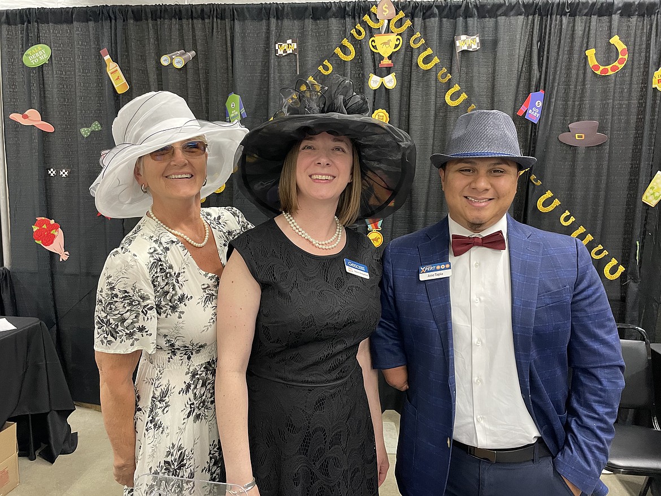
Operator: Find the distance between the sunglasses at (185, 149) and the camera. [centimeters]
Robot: 155.6 cm
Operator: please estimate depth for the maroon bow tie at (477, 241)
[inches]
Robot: 58.4 in
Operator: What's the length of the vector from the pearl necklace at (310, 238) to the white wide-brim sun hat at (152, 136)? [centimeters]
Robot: 48.7 cm
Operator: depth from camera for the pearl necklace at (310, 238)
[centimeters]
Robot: 148.5 cm
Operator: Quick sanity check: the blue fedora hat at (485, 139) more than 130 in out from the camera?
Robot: no
